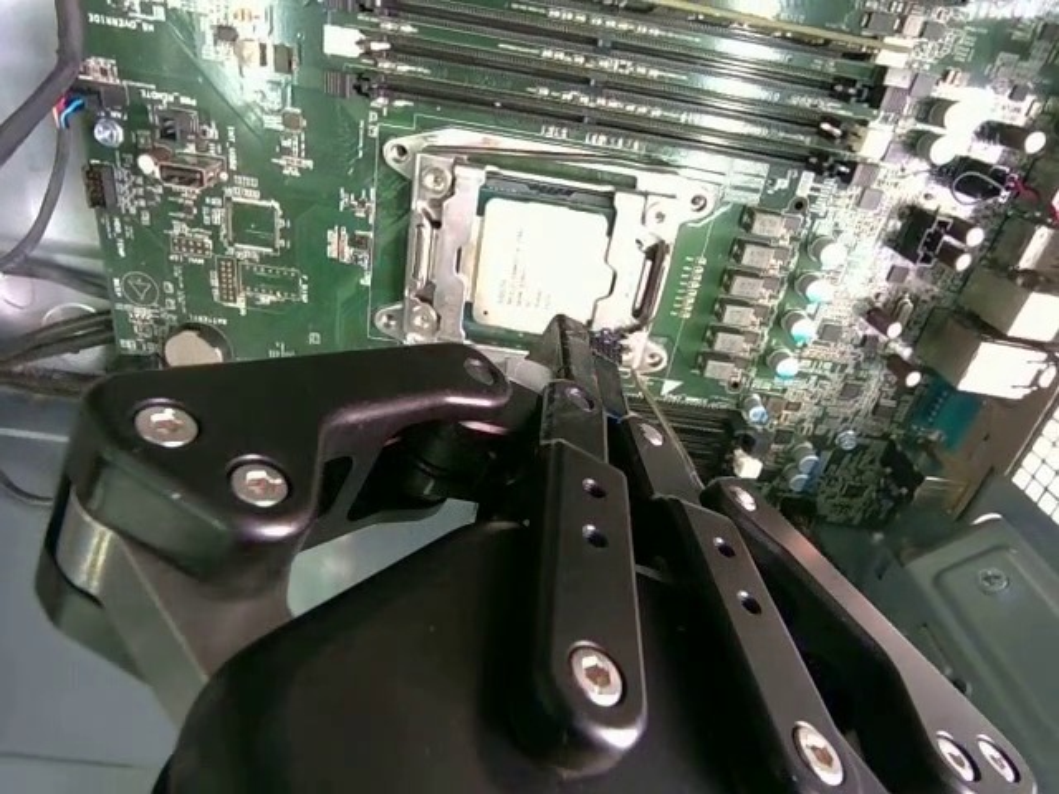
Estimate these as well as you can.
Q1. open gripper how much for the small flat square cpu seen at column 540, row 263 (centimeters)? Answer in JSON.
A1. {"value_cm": 4.3}

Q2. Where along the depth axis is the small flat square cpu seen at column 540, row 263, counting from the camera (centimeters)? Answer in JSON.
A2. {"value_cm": 20.8}

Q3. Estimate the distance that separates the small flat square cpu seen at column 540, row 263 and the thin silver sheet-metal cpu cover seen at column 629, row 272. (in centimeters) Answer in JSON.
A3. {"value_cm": 2.9}

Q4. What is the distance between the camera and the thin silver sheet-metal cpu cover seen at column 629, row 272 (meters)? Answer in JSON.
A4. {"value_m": 0.210}

